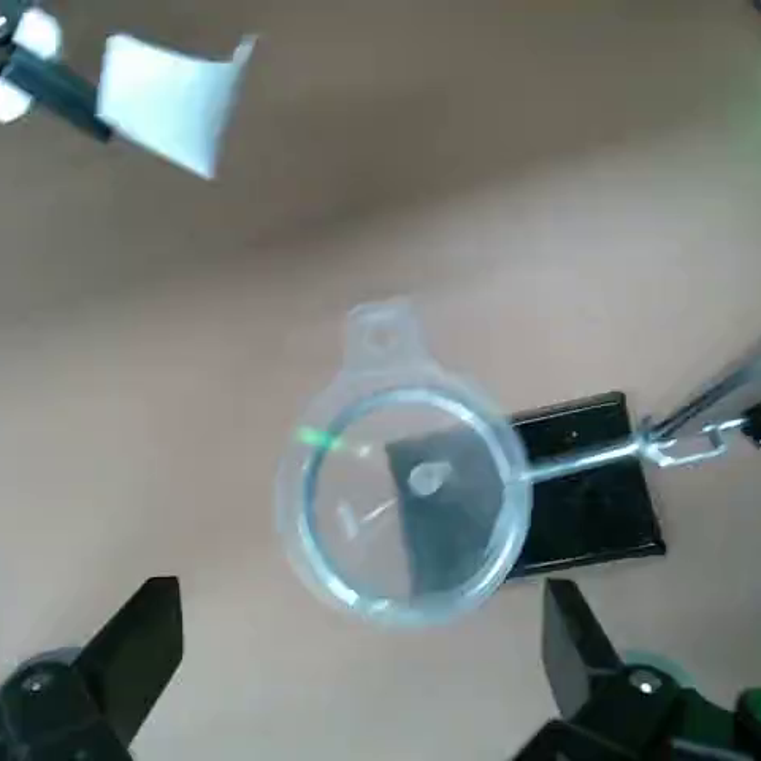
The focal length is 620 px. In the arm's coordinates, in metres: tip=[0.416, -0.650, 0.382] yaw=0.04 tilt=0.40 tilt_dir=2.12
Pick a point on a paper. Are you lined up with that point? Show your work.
Paper: at (167, 99)
Where the gripper would land: (416, 572)
Offset right in the image ≈ -0.143 m
Offset up in the image ≈ 0.245 m
Image right, in the arm's axes = (cos(yaw), sin(yaw)) = (cos(0.04), sin(0.04)) = (0.999, 0.040)
Image up, in the arm's axes = (-sin(yaw), cos(yaw)) = (-0.040, 0.999)
Move = offset right × image right + offset up × image up = -0.143 × (0.999, 0.040) + 0.245 × (-0.040, 0.999) = (-0.153, 0.239) m
Goal = tip + move = (0.416, -0.650) + (-0.153, 0.239) = (0.263, -0.411) m
Length of the move = √((-0.153)² + 0.239²) = 0.284 m
Lined up (within 0.02 m)? 0.284 ≥ 0.02, so no
